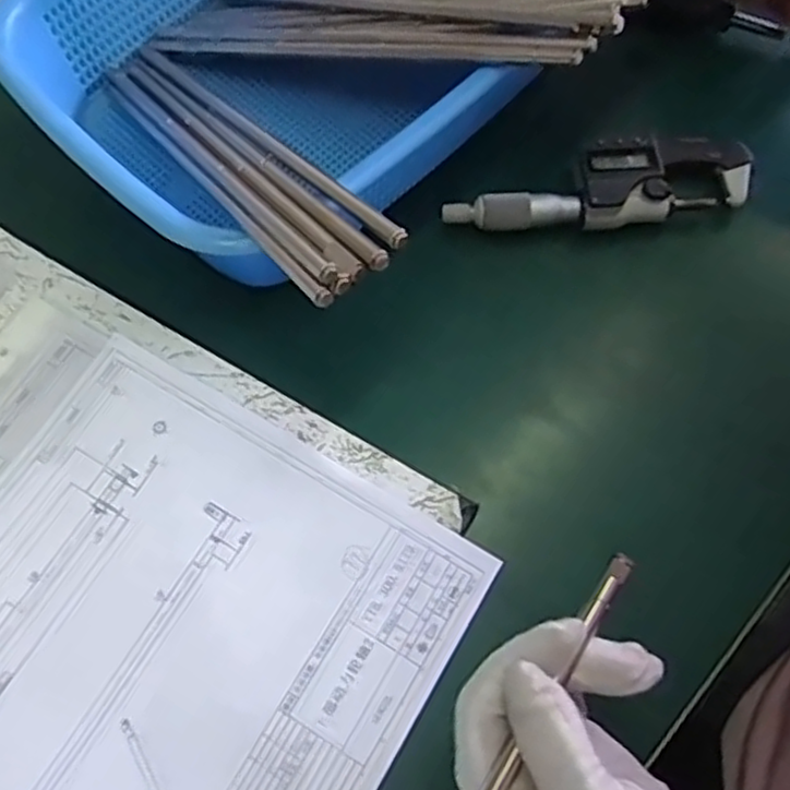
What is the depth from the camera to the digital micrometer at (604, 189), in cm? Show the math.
Edges: (441, 209), (753, 164)
Real span across the line of sight ≈ 16.6 cm
Span in the image = √((753 - 441)² + (209 - 164)²) = 315 px
Focal length ≈ 780 px
Distance = focal length × real span / span in the image = 780 × 16.6 / 315 = 41.1 cm
